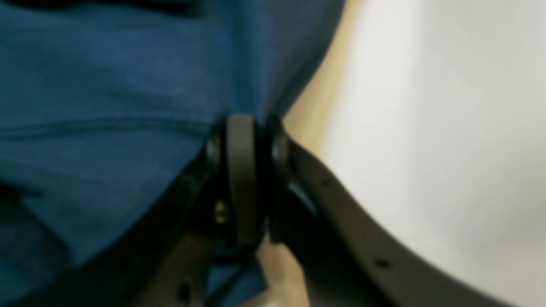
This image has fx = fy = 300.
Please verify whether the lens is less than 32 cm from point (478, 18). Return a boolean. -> True
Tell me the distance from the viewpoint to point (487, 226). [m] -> 0.128
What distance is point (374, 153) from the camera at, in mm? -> 131
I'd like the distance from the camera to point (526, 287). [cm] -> 12.5
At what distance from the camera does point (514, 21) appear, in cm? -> 13.4
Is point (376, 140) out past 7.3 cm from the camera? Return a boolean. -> True
